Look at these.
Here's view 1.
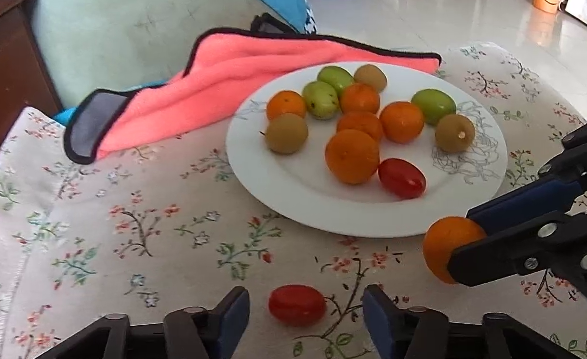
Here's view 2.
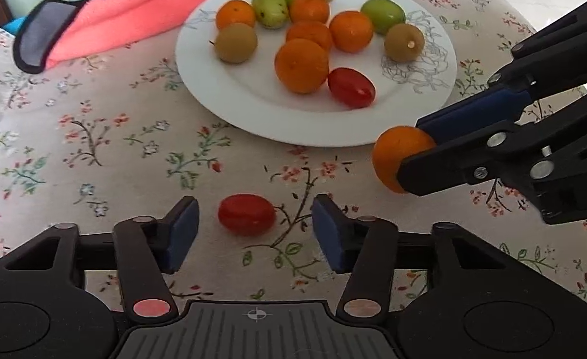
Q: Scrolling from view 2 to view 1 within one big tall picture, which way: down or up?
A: up
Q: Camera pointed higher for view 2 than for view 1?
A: no
